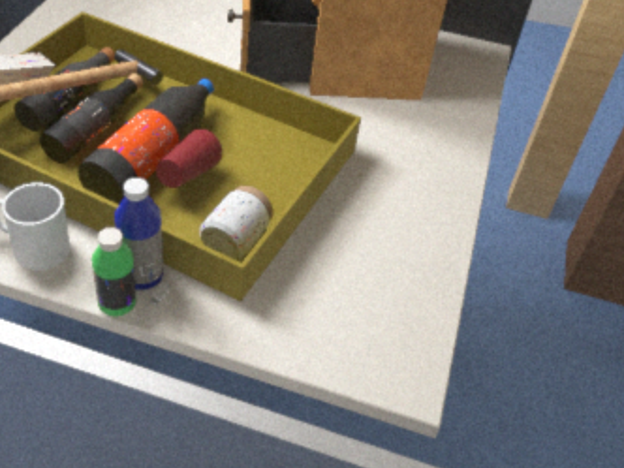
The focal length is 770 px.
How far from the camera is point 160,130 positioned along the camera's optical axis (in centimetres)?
122.7

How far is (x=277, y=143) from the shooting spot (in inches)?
53.39

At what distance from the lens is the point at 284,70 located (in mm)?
1450

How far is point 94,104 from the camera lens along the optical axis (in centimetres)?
128.6

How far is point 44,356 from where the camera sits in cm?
64.5

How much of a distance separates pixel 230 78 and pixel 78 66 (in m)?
0.277

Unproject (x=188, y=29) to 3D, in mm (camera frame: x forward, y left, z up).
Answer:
(1586, 259, 432)

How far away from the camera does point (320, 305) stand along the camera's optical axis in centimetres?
112.4

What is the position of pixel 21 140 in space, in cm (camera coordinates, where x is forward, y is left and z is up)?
(129.3, 50.2, 16.3)

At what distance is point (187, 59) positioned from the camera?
4.608 ft

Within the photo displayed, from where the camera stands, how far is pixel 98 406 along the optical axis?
677mm

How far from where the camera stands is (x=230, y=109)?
1.409 meters

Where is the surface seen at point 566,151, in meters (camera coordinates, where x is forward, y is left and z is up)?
(2.349, -0.753, 0.249)
